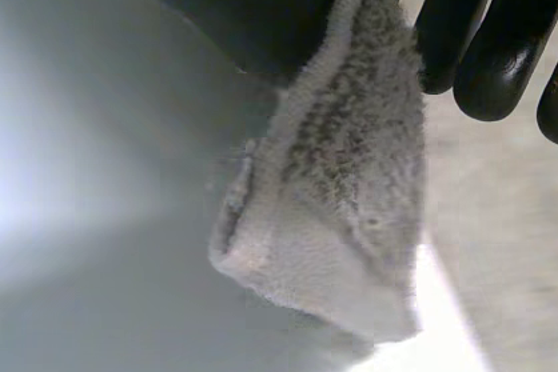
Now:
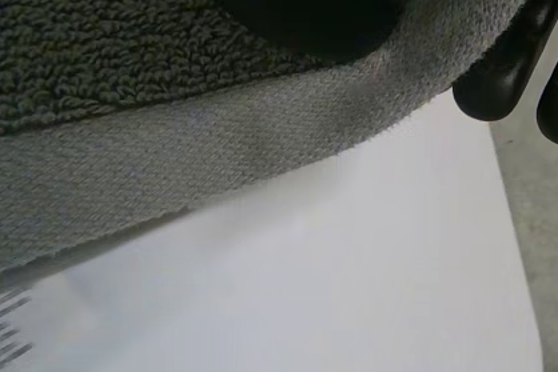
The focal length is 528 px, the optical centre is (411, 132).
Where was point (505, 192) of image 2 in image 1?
[479, 355]
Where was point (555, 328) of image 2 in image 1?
out of view
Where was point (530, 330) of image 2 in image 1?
out of view
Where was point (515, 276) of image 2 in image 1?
out of view
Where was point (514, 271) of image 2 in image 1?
out of view
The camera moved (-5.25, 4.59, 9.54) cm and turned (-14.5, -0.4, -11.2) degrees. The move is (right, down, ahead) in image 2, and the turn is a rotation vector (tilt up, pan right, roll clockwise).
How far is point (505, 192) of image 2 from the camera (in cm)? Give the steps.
Match in image 1: (479, 355)
Lens distortion: small
Corrected for the turn = (479, 355) rotated by (14.5, 0.4, 11.2) degrees = (449, 219)
Shift in x = 449 - 505 = -56 px
Pixels from centre = 449 - 411 = 38 px
Depth = (focal length · move right - pixels from centre · move ahead) / shift = (528 · (-5.25) - 38 · 9.54) / (-56) = (-2772 - 362.52) / (-56) = -3134.52 / (-56) = 56.0 cm
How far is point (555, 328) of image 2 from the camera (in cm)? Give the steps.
Match in image 1: out of view, so can't triangulate
Depth ≈ 56.6 cm
